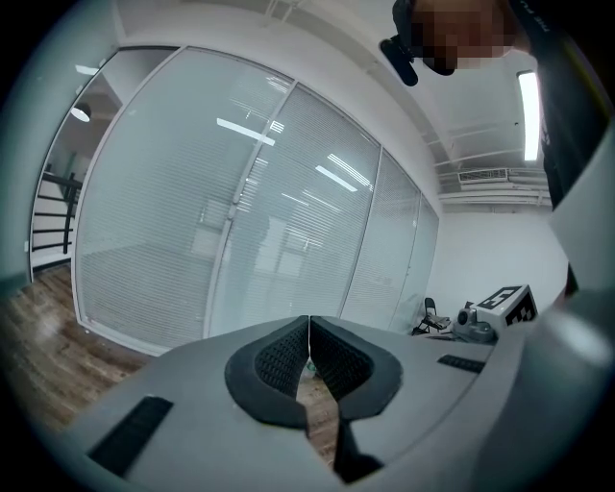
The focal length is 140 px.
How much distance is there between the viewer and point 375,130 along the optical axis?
4.423 feet

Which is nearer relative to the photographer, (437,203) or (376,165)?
(376,165)

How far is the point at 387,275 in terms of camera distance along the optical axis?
63.82 inches

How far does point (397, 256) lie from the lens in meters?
1.682

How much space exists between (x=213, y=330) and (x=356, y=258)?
1.304 meters

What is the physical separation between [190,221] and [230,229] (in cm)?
24.3

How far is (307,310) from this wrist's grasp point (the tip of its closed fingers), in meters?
1.149

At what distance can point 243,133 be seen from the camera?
781 mm

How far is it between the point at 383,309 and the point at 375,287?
0.458 m

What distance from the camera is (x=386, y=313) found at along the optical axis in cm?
173.1

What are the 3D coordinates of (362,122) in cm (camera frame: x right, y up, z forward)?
(60.0, 134.5, 125.1)

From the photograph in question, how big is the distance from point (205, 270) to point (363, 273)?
53.20 inches

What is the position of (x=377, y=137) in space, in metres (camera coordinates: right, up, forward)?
(0.806, 1.251, 1.368)

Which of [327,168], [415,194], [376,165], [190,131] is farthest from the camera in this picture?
[415,194]

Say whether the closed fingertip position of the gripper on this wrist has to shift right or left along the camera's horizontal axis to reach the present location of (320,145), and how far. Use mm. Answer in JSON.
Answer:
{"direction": "right", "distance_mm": 97}

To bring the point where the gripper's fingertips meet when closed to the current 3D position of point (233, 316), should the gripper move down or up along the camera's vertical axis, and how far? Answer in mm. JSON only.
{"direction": "down", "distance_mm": 439}

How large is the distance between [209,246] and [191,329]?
0.591m

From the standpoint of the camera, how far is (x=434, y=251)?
2.438 m

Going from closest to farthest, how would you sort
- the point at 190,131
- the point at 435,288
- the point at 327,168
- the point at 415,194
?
1. the point at 190,131
2. the point at 327,168
3. the point at 415,194
4. the point at 435,288

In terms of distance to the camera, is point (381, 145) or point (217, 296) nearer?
point (217, 296)

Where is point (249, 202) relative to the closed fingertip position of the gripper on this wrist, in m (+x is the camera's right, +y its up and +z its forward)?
(-0.379, 0.327, 0.755)

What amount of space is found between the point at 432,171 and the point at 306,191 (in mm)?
3043

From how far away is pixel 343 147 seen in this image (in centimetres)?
116.8

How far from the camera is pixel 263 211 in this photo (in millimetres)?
914

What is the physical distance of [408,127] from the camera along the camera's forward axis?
174.5cm

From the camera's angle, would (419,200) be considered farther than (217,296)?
Yes

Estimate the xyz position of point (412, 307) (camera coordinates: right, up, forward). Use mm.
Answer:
(1889, -1117, 2169)
